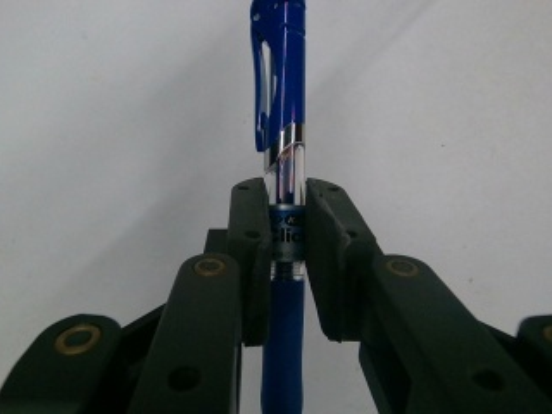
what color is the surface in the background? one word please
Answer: white
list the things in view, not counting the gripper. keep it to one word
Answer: pen
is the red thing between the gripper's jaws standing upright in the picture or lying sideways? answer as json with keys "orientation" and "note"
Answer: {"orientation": "upright", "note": "it's blue and clear, not red"}
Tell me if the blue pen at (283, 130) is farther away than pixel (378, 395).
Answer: yes
